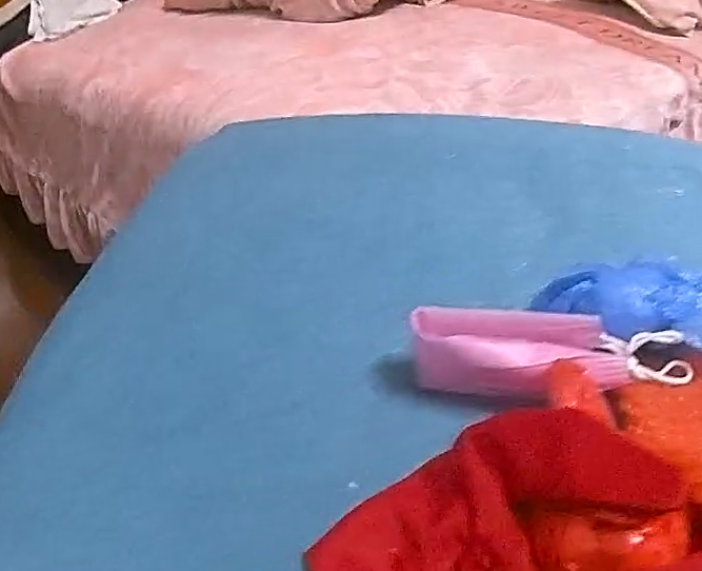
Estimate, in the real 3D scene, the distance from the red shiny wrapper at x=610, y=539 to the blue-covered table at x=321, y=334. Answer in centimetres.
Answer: Straight line: 18.1 cm.
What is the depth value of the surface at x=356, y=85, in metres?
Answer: Looks like 0.717 m.
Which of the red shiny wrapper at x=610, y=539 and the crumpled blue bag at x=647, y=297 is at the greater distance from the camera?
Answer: The crumpled blue bag, by depth.
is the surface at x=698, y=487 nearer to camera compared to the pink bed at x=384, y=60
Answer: yes
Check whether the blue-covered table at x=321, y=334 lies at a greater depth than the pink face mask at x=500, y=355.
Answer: yes
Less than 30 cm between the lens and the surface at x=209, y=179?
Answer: no
